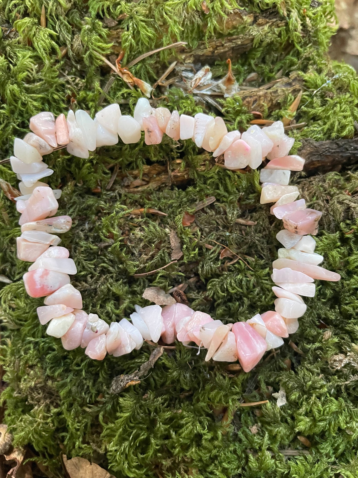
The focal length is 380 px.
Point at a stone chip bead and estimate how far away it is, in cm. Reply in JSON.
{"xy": [49, 225], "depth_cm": 8.8}
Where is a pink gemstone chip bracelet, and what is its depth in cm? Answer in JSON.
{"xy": [175, 315], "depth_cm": 8.8}
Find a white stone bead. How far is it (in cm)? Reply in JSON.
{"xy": [55, 265], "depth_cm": 8.6}
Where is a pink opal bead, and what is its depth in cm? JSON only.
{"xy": [307, 270], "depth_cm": 9.0}
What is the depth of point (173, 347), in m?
0.090
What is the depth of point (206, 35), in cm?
9.5
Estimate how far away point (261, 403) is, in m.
0.087
